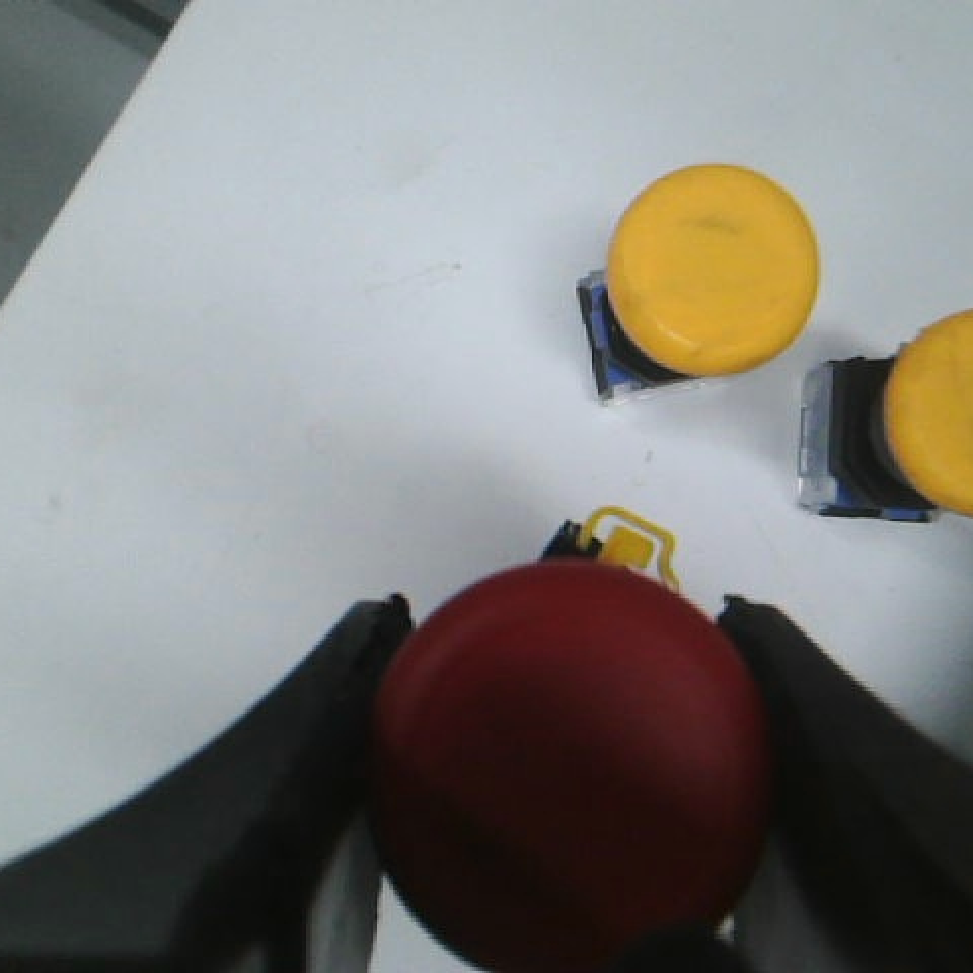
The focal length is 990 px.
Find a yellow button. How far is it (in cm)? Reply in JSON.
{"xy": [710, 274], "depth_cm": 17.8}
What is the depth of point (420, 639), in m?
0.102
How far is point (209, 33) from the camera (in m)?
0.253
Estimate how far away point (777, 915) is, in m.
0.098
